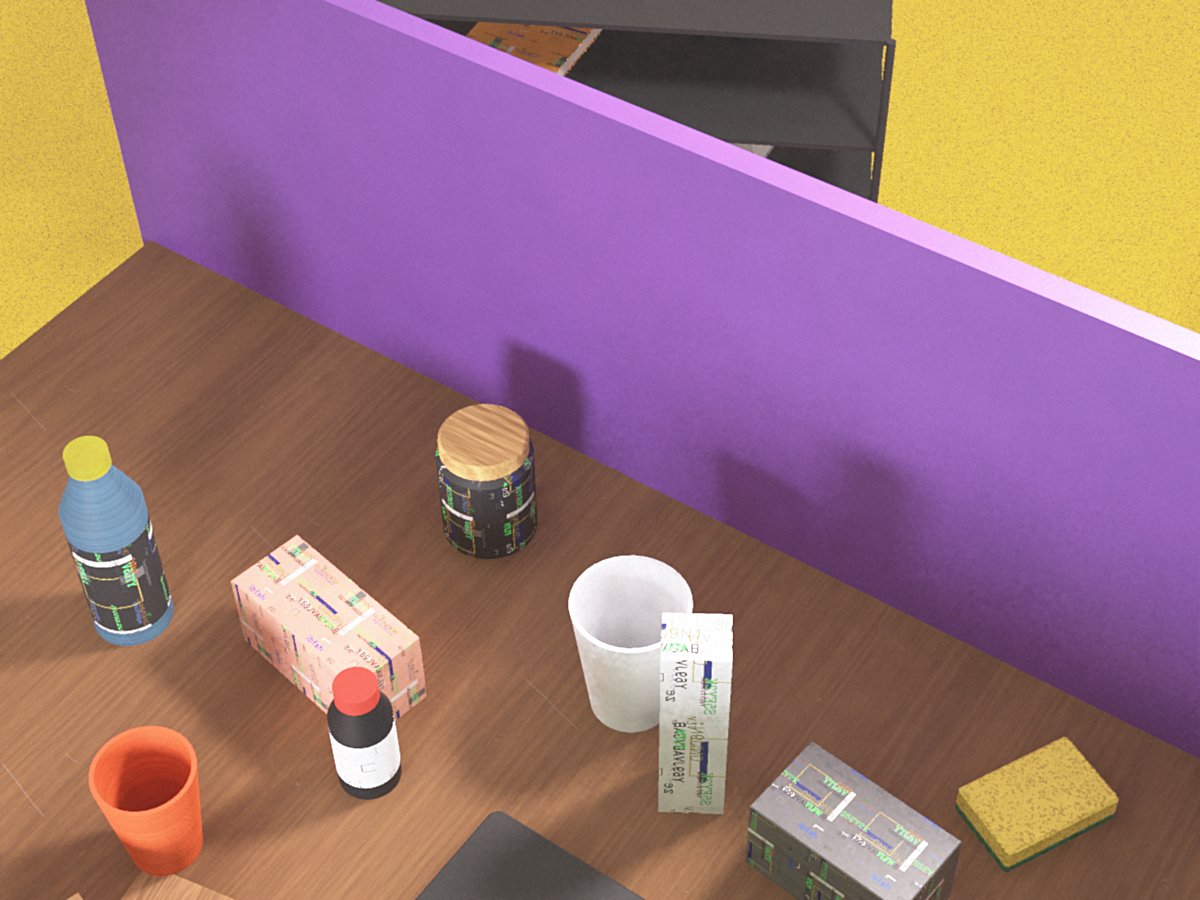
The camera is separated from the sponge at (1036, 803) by one hundred thirty-two centimetres.
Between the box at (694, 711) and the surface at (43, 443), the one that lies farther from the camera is the surface at (43, 443).
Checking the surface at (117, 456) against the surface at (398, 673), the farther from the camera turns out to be the surface at (117, 456).
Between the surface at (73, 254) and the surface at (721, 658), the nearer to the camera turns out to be the surface at (721, 658).
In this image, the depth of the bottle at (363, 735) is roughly one hundred thirty centimetres.
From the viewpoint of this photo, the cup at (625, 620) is one hundred thirty-nine centimetres away.
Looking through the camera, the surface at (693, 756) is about one hundred twenty-nine centimetres away.
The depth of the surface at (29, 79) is three hundred twenty-two centimetres.
